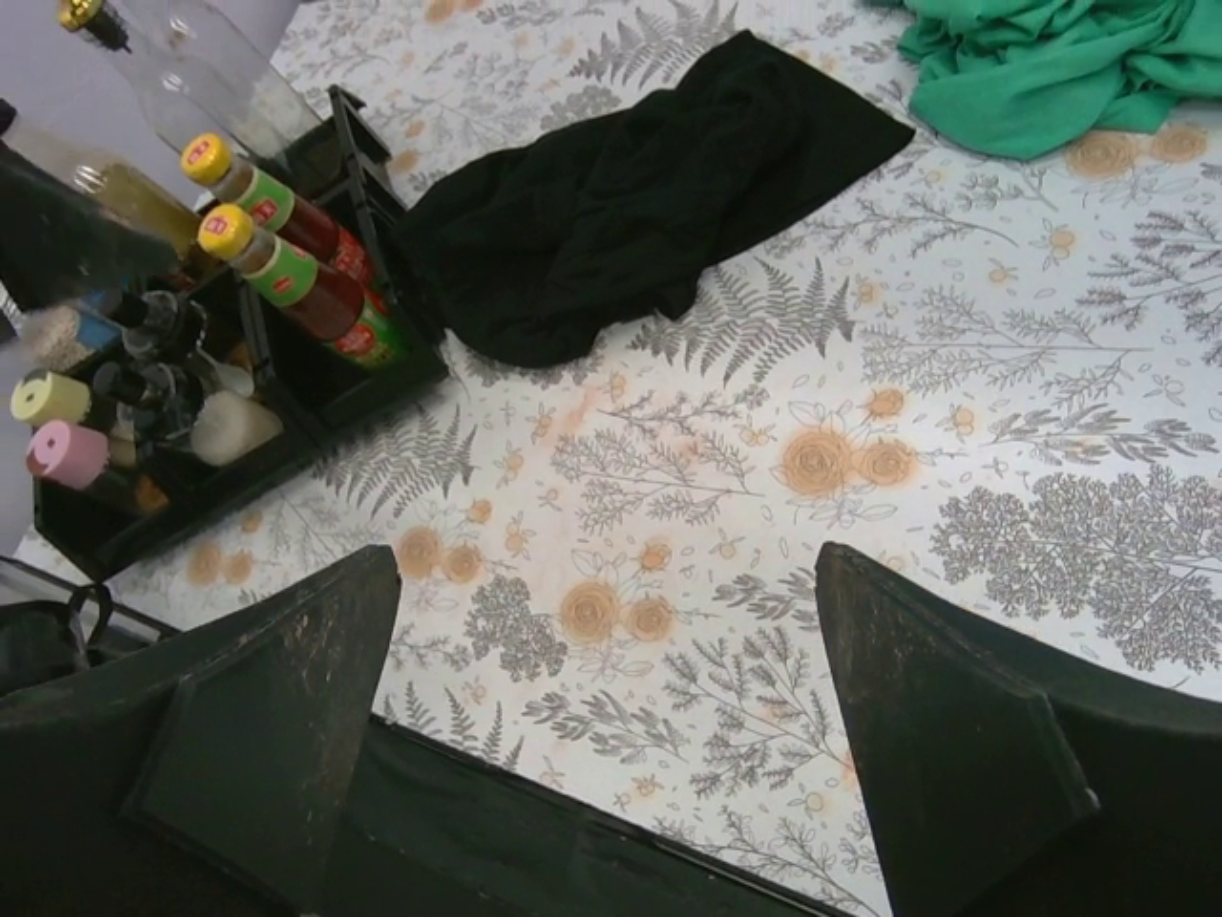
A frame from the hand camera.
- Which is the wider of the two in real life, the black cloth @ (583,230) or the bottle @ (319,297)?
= black cloth
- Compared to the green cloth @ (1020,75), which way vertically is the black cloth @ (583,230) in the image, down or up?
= down
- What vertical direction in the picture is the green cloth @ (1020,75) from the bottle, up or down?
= up
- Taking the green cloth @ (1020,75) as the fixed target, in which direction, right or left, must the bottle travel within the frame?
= right
